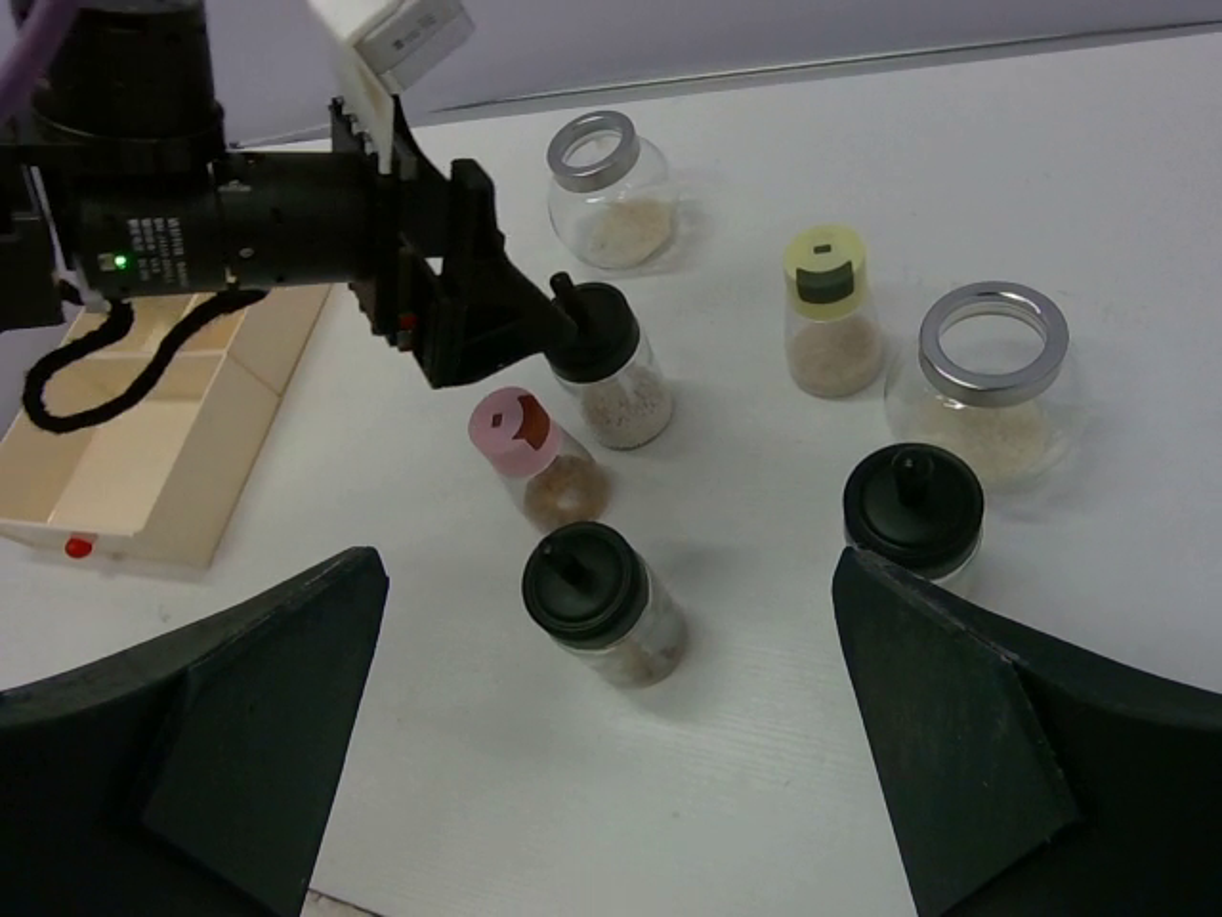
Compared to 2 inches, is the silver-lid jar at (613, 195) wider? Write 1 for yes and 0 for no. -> 1
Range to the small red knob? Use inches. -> 24.2 inches
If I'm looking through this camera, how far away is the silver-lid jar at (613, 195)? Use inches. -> 21.8 inches
